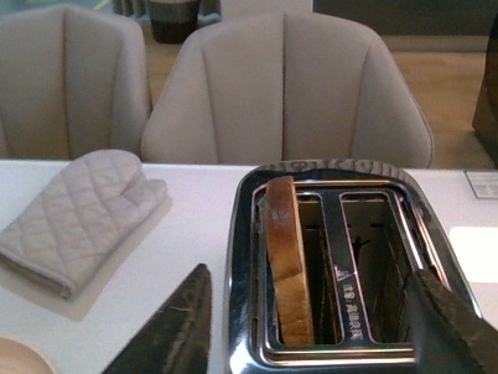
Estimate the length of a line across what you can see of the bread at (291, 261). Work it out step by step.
Real size ≈ 2.2 cm
Edge pixels: (269, 264), (305, 260)
Size in pixels = √((305 − 269)² + (264 − 260)²) = 36 px
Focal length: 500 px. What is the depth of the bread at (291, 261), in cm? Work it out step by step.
Distance from the camera = focal length × real size ÷ size in pixels = 500 × 2.2 ÷ 36 = 30.6 cm
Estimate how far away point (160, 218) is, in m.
0.686
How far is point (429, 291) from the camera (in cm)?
9.0
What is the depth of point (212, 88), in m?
0.911
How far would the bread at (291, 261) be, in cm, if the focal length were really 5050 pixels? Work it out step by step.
Distance from the camera = focal length × real size ÷ size in pixels = 5050 × 2.2 ÷ 36 = 308.6 cm
